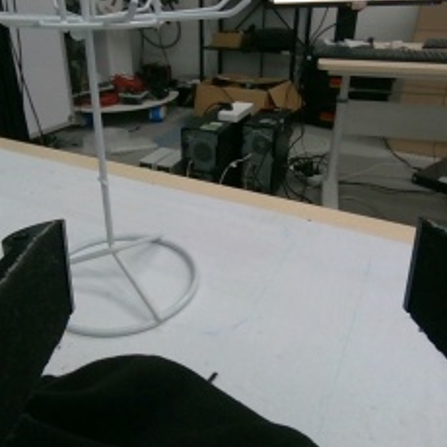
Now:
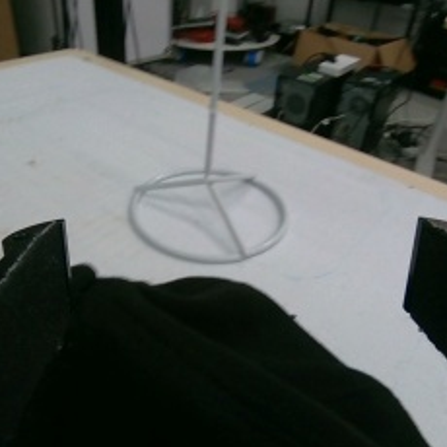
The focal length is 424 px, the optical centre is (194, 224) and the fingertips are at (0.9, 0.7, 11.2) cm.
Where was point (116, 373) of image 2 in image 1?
out of view
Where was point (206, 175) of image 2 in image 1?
[110, 244]
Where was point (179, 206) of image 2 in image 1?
[88, 281]
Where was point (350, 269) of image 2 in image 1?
[265, 312]
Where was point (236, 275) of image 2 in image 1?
[152, 342]
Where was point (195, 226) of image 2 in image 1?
[106, 298]
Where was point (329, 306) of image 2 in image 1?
[249, 355]
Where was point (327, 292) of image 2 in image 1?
[245, 340]
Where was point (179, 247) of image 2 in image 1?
[91, 325]
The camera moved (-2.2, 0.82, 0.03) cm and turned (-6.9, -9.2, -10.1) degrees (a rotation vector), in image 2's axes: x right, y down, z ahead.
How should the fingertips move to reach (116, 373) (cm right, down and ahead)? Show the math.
Match in image 1: out of view, so can't triangulate
Estimated depth ≈ 13.8 cm
Right of the camera = (x − centre x) × depth ÷ focal length = (116 − 194) × 13.8 ÷ 424 = -2.5 cm
Down from the camera = (y − centre y) × depth ÷ focal length = (373 − 224) × 13.8 ÷ 424 = 4.8 cm
Offset = (right, down, depth) − fingertips = (-2.5, 4.8, 13.8) − (0.9, 0.7, 11.2) = (-3.4, 4.1, 2.6) cm
Is that point where the fingertips would close? no
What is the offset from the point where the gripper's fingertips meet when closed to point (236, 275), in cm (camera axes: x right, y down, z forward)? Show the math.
Match in image 1: (152, 342)
Lens distortion: small
Corrected for the turn = (152, 342) rotated by (6.9, 9.2, 10.1) degrees = (205, 285)
Parallax in x = 205 − 236 = -31 px
Pixels from centre = 205 − 194 = 11 px
Depth = (focal length × move right − pixels from centre × move ahead) ÷ parallax = (424 × (-2.2) − 11 × 0.03) ÷ (-31) = (-932.8 − 0.33) ÷ (-31) = -933.13 ÷ (-31) = 30.1 cm
Right of the camera = (x − centre x) × depth ÷ focal length = (236 − 194) × 30.1 ÷ 424 = 3.0 cm
Down from the camera = (y − centre y) × depth ÷ focal length = (275 − 224) × 30.1 ÷ 424 = 3.6 cm
Offset = (right, down, depth) − fingertips = (3.0, 3.6, 30.1) − (0.9, 0.7, 11.2) = (2.1, 2.9, 18.9) cm
Is that point where the fingertips would close? no
